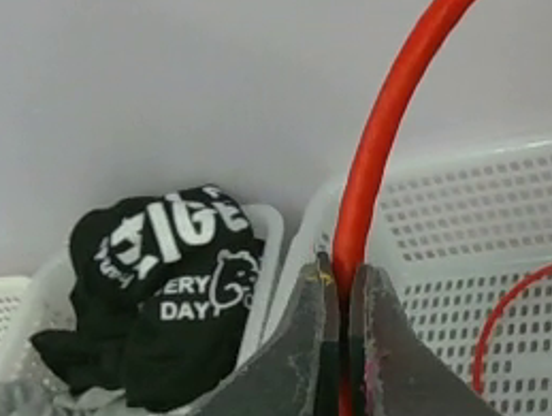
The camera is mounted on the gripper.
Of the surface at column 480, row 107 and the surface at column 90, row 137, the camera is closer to the surface at column 480, row 107.
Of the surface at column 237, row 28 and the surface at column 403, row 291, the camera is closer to the surface at column 237, row 28.
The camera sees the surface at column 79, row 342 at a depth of 719 mm.
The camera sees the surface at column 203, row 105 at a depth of 653 mm.
